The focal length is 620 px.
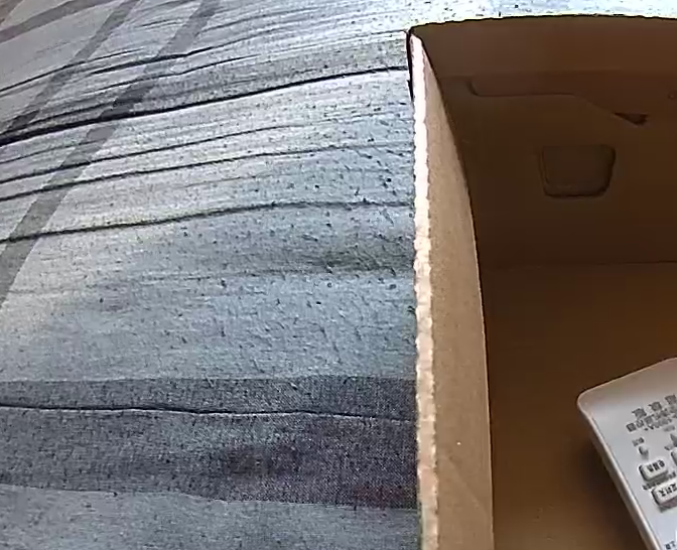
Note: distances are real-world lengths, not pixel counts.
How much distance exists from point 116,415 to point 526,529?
17.0cm

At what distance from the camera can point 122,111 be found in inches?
17.79

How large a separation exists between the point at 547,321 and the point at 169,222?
0.680 feet

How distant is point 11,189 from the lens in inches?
16.05

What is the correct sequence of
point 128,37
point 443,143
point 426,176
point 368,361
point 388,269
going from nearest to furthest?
point 426,176
point 443,143
point 368,361
point 388,269
point 128,37

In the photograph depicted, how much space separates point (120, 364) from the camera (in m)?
0.266

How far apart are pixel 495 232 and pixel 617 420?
0.097 meters

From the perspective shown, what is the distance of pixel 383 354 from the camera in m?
0.238

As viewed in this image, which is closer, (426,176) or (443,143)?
(426,176)

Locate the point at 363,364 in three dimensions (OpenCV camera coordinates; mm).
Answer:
(9, 34, 237)

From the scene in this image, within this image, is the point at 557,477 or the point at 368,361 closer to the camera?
the point at 557,477

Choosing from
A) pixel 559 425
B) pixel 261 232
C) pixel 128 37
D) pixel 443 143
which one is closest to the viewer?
pixel 443 143

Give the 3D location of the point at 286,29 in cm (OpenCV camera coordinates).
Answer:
(-4.9, -20.6, 49.3)

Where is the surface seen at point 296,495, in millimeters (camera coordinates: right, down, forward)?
(-16, 74, 203)

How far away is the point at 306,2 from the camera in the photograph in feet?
1.728

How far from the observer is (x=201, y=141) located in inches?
15.28

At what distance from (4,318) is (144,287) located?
91mm

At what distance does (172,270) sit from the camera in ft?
1.000

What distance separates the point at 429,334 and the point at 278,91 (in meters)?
0.346

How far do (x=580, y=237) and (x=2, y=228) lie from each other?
0.349 metres

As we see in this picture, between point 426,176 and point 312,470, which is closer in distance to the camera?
point 426,176

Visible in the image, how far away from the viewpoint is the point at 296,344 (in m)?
0.252

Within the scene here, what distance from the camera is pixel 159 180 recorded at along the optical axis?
0.366m
